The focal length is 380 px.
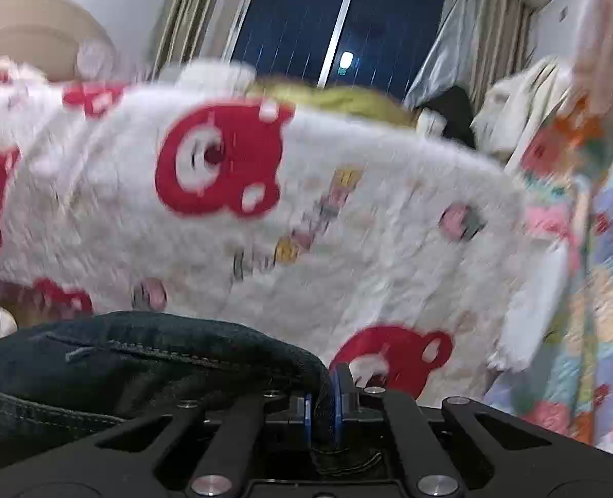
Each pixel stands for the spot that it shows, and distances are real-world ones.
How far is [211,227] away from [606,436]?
2.340 feet

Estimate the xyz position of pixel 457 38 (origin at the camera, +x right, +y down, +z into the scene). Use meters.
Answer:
(0.830, -1.230, 1.860)

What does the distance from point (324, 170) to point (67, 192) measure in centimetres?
48.2

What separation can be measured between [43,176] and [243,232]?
17.37 inches

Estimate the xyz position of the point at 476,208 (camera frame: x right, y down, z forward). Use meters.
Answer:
(0.279, -0.073, 0.598)

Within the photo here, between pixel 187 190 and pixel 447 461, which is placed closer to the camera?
pixel 447 461

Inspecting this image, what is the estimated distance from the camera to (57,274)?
655mm

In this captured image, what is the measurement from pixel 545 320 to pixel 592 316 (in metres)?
0.095

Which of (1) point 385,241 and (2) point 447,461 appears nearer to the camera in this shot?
(2) point 447,461

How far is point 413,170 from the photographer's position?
60.1cm

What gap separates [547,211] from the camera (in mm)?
612

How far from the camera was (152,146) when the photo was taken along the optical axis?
0.624 m

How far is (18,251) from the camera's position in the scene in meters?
0.653

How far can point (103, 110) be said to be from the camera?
25.13 inches

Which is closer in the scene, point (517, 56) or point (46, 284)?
point (46, 284)

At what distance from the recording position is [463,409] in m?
0.081

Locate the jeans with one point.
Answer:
(123, 369)

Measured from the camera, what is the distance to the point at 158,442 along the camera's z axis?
68mm
